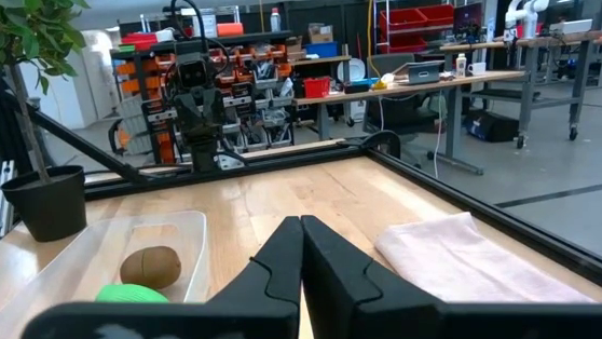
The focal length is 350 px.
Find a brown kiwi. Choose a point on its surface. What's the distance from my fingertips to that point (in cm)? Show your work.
Where the fingertips would meet: at (299, 228), depth: about 10.9 cm
Brown kiwi: at (151, 267), depth: about 37.2 cm
Ahead = object depth - fingertip depth = 37.2 - 10.9 = 26.3 cm
Right of the fingertips: about -13.3 cm
Down from the fingertips: about 8.6 cm
Total distance = sqrt(ahead^2 + right^2 + down^2) = sqrt(26.3^2 + (-13.3)^2 + 8.6^2) = 30.7 cm
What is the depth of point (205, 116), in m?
0.55
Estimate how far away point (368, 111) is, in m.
2.94
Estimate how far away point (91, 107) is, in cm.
480.1
